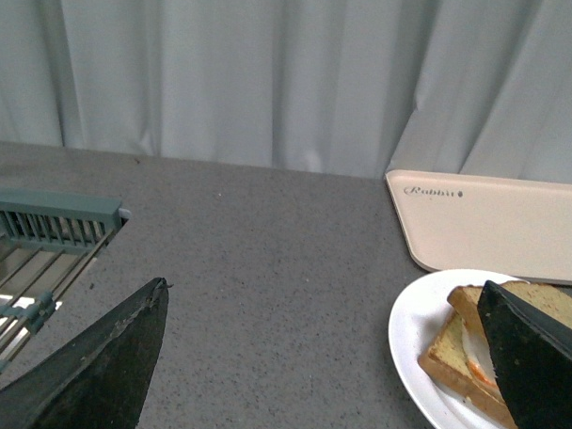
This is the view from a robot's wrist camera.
Input: Which has the larger distance to the camera, the stacked slices at column 454, row 349 or point column 148, row 138?
Output: point column 148, row 138
Input: Which of these is closer to the viewer: point column 215, row 222 or the plate at column 412, row 335?
Output: plate at column 412, row 335
Input: In three-dimensional space, how far apart are the stacked slices at column 454, row 349 and the plate at column 412, row 335 (m)?
Output: 0.039
Input: Distance of point column 141, row 282 from the lens (m)?
Output: 0.419
